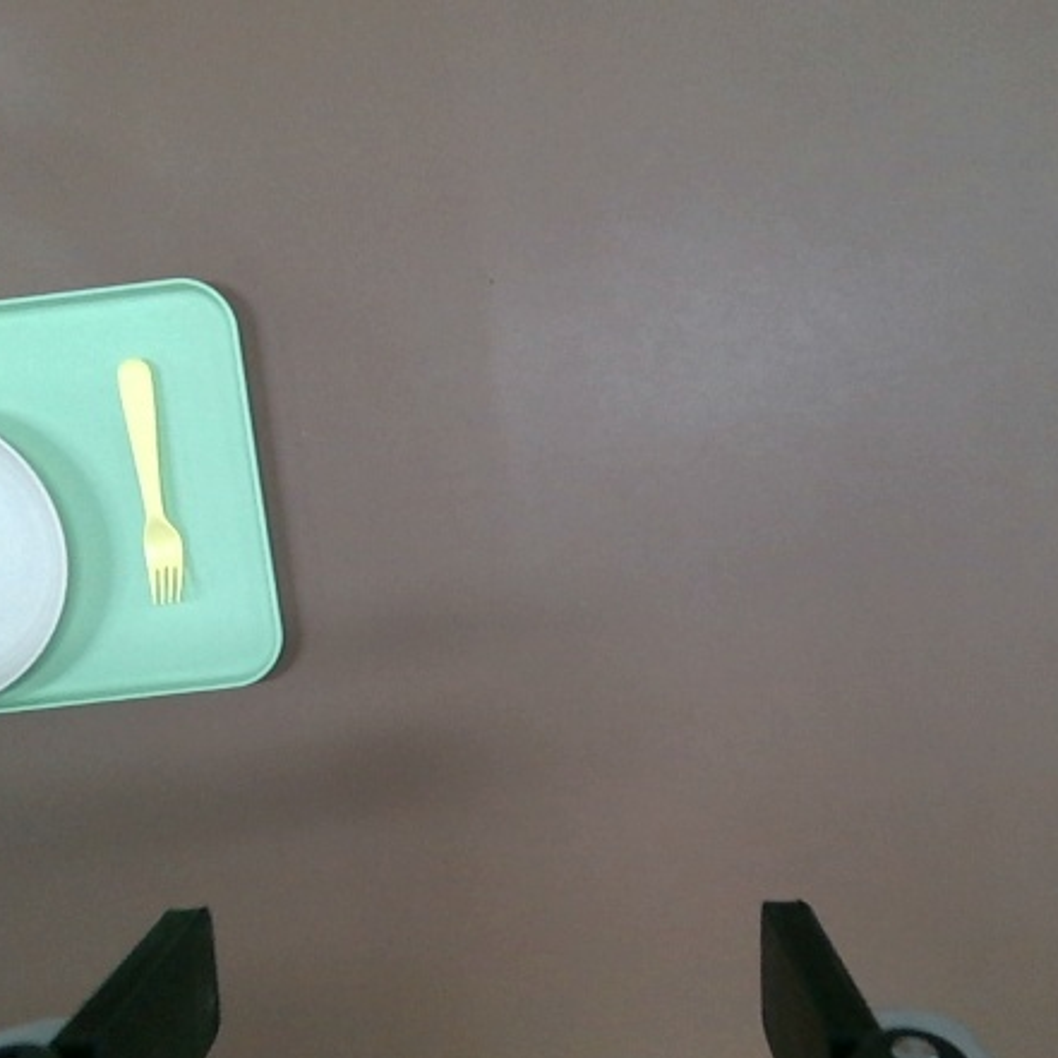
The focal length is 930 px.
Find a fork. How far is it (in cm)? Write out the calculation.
Position in the image: (137, 385)
Opposite edges: (134, 358), (172, 602)
Apparent span = sqrt((172 - 134)^2 + (602 - 358)^2) = 247 px
Physical span ≈ 16.0 cm
Distance = focal length * physical span / apparent span = 930 * 16.0 / 247 = 60.2 cm
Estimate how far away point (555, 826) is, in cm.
63.3
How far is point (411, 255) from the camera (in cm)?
59.0
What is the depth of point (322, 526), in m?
0.61
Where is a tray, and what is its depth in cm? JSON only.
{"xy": [20, 365], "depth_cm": 59.8}
